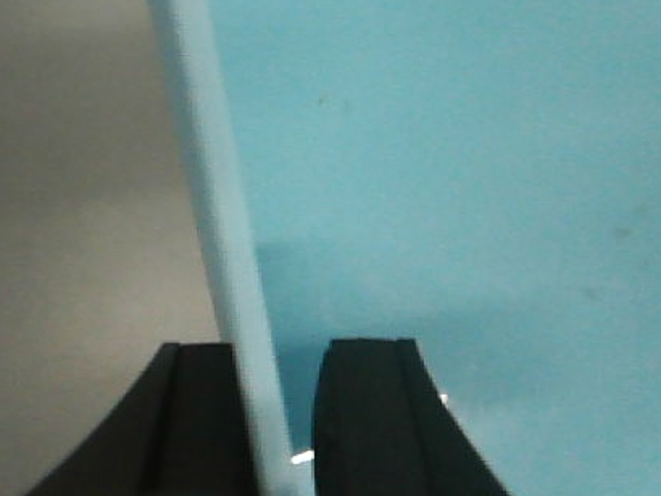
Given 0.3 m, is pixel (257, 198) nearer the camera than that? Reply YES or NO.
YES
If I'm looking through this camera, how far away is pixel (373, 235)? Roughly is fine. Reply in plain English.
Estimated at 0.17 m.
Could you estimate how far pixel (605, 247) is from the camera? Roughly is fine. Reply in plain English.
Close to 0.19 m.
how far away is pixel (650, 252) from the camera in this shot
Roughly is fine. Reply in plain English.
0.20 m from the camera.
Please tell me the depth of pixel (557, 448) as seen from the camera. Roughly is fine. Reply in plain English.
That's 0.18 m.
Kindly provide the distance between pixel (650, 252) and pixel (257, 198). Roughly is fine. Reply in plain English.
That's roughly 0.10 m.
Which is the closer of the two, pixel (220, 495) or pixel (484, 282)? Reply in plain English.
pixel (220, 495)
